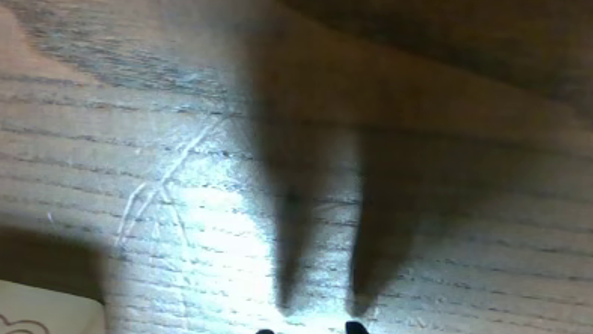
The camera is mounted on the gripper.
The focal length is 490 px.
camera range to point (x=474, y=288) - 95 mm
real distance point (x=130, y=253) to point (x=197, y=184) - 24 mm
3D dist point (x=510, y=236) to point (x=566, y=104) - 26 mm
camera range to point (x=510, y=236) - 89 mm
